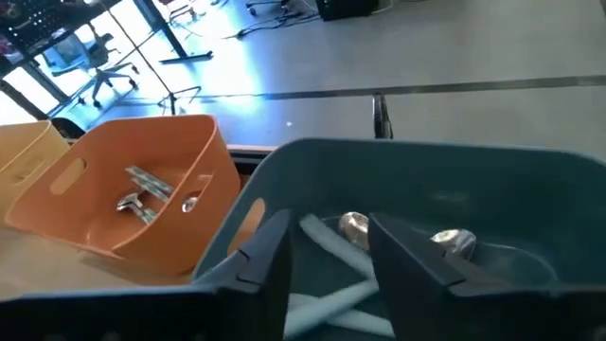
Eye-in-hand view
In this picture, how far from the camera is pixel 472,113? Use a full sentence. Looking through the camera, pixel 472,113 is about 1444 millimetres away.
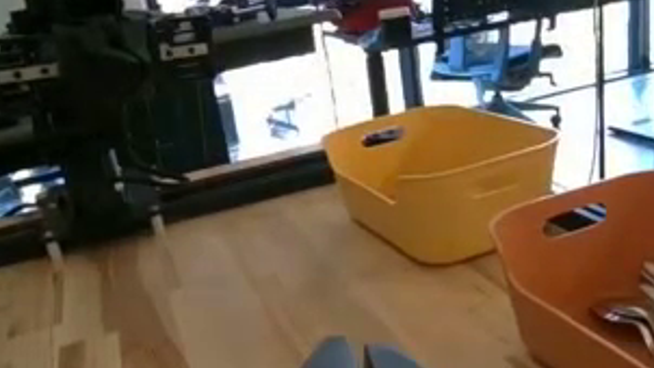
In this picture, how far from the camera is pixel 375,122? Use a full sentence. Looking through the camera, pixel 375,122 is about 713 millimetres away.
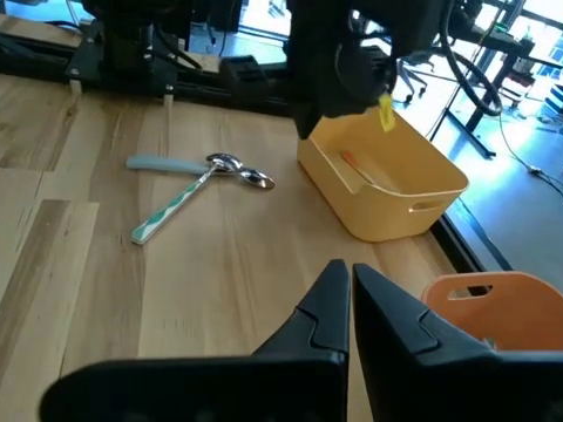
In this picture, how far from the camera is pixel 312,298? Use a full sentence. Looking through the camera, pixel 312,298 is about 78 millimetres away.
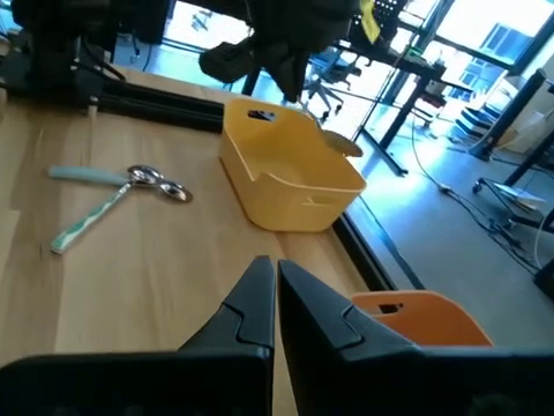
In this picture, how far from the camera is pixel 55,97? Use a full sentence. Looking through the camera, pixel 55,97 is about 467 millimetres away.
